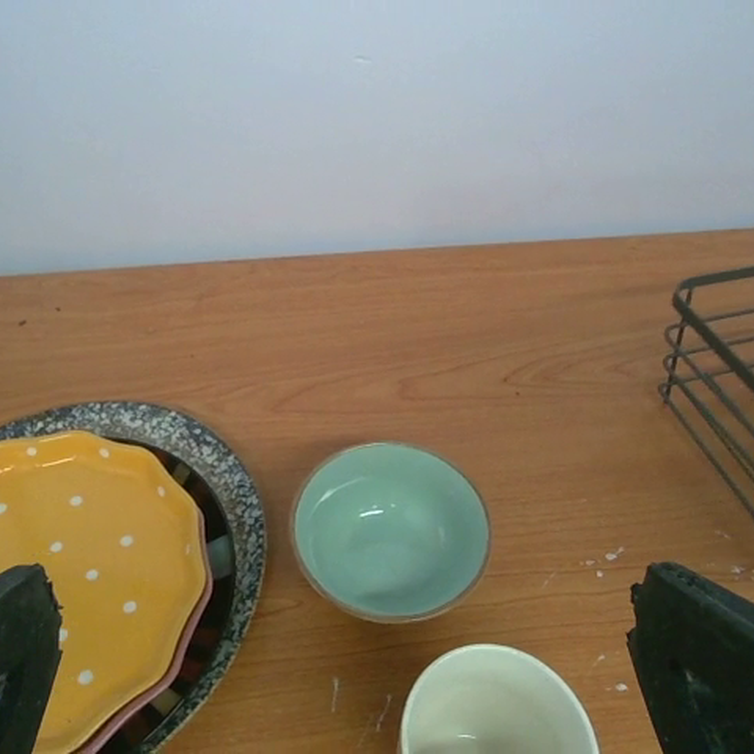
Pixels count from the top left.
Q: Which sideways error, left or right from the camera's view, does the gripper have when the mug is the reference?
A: Left
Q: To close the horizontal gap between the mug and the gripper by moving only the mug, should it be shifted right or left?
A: Left
